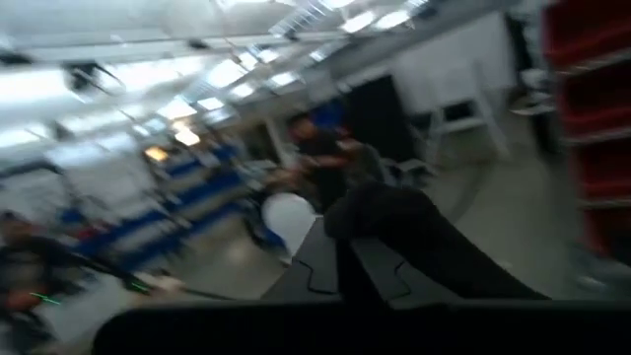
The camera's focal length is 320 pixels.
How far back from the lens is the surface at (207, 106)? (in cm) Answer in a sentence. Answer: Seen from the camera, the surface at (207, 106) lies at a depth of 398 centimeters.
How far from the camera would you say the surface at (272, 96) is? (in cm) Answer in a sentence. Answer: In camera coordinates, the surface at (272, 96) has a depth of 411 centimeters.
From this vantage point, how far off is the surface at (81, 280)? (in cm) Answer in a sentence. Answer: The scene depth at the surface at (81, 280) is 258 centimeters.
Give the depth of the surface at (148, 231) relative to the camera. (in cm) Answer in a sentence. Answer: From the lens, the surface at (148, 231) is about 321 centimeters away.
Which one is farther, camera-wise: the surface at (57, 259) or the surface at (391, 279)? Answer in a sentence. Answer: Between the surface at (57, 259) and the surface at (391, 279), the one lying at greater depth is the surface at (57, 259).
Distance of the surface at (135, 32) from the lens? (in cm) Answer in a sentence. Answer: In camera coordinates, the surface at (135, 32) has a depth of 279 centimeters.
